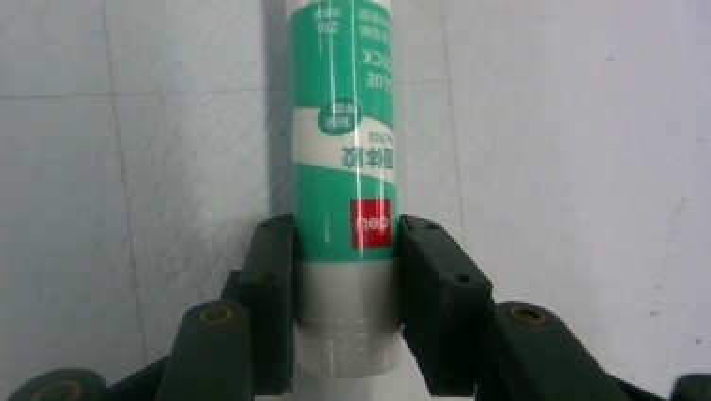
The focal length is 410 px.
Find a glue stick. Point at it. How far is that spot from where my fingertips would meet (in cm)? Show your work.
Where the fingertips would meet: at (341, 250), depth ~ 11.2 cm
Glue stick: at (339, 29), depth ~ 7.9 cm
Ahead = object depth - fingertip depth = 7.9 - 11.2 = -3.3 cm
Right of the fingertips ~ -0.3 cm
Down from the fingertips ~ -4.5 cm
Total distance = sqrt(ahead**2 + right**2 + down**2) = sqrt((-3.3)**2 + (-0.3)**2 + (-4.5)**2) = 5.6 cm
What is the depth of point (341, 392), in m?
0.12
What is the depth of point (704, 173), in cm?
14.3
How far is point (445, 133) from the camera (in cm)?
12.0
